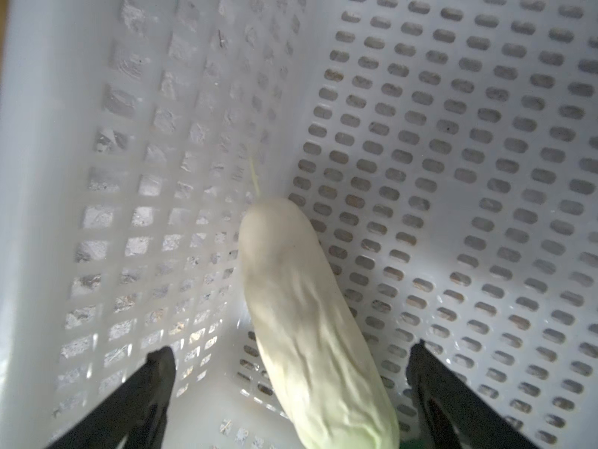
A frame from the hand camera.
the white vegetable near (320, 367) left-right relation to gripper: right
